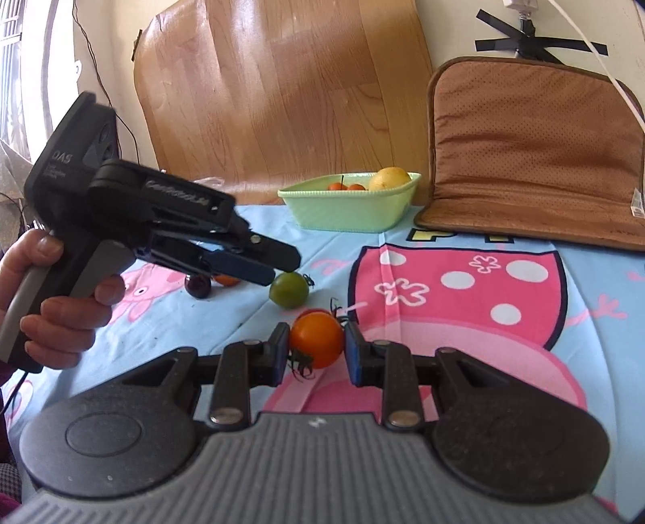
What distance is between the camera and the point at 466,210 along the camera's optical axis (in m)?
0.347

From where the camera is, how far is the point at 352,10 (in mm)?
344

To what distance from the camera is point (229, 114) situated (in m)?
0.569

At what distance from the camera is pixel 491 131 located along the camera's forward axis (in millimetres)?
350

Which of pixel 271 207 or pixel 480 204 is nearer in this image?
pixel 480 204

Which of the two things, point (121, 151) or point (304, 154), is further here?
point (121, 151)

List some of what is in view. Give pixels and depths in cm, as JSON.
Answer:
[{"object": "green tomato", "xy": [289, 289], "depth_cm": 22.4}, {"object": "orange tomato", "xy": [317, 341], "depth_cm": 13.0}]

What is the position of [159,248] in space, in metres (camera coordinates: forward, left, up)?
(0.203, 0.117, 0.008)

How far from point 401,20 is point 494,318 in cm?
41.2

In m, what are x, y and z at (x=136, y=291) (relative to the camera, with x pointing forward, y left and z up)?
(0.314, 0.215, -0.038)

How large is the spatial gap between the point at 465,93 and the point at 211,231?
400mm

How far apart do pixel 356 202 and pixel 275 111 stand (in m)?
0.303

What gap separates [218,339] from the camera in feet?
0.699

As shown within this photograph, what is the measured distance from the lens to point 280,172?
587 mm

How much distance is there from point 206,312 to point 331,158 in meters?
0.378

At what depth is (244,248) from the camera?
0.577ft

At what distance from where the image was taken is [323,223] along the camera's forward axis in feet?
1.239

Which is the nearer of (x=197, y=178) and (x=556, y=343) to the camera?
(x=556, y=343)
